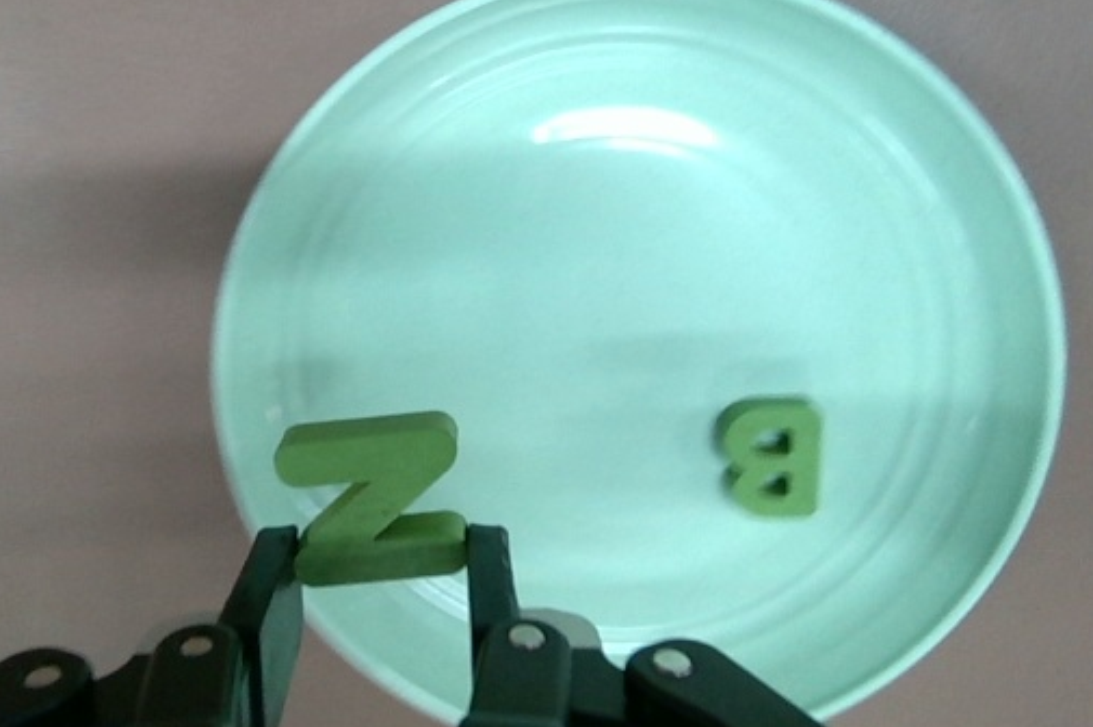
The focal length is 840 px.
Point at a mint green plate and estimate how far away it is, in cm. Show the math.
Pixel: (626, 197)
Endpoints: (271, 165), (1050, 448)
Apparent size = sqrt((1050 - 271)^2 + (448 - 165)^2) = 829 px
Physical size: about 19.0 cm
Distance = focal length * physical size / apparent size = 840 * 19.0 / 829 = 19.3 cm
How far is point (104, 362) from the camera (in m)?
0.238
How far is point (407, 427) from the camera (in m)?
0.147
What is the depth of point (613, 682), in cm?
11.3
